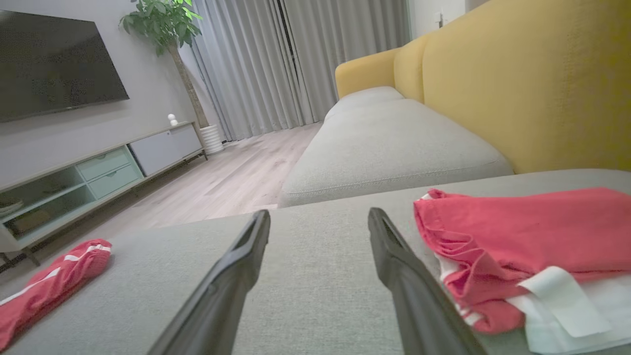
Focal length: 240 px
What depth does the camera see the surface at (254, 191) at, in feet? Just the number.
5.4
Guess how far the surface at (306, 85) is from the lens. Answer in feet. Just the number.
11.3
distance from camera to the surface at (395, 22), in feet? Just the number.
9.7
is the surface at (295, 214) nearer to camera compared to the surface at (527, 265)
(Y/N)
N
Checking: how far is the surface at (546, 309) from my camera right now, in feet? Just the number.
0.5
